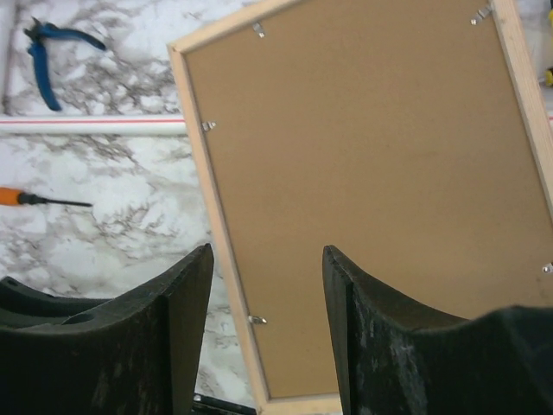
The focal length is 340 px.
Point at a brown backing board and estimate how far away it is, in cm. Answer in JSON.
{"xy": [369, 137], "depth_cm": 33.6}
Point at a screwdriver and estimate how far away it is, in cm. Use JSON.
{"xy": [10, 196], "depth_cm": 49.7}
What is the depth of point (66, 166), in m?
0.49
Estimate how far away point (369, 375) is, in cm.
7.2
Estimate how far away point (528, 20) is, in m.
0.33
